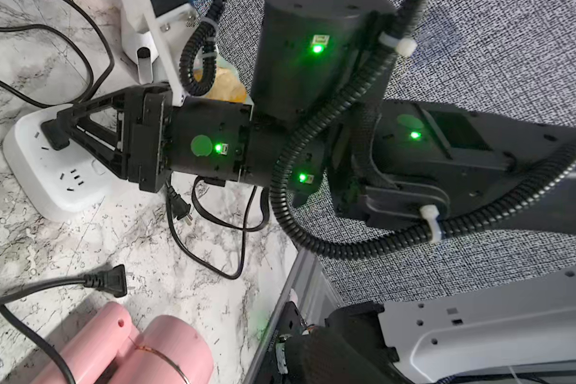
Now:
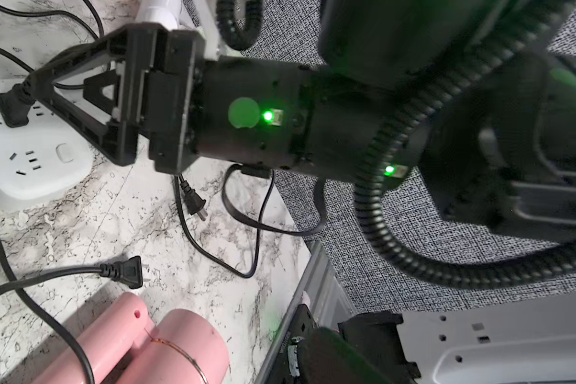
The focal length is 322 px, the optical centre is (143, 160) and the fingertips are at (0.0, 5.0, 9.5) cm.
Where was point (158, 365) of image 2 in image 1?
[143, 372]
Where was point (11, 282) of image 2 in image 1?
out of view
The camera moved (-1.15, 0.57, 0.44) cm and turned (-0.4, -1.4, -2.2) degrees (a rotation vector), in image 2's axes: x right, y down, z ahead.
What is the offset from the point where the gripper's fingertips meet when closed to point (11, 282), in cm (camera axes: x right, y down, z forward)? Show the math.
Same point in image 1: out of view, so can't triangulate
Estimated depth ≈ 21.7 cm
Right of the camera ≈ -9.0 cm
Down from the camera ≈ 7.7 cm
From the fingertips = (right, down, depth) − fingertips = (-9.0, 7.7, 21.7) − (0.0, 5.0, 9.5) = (-9.0, 2.7, 12.2) cm
Between the fingers? no
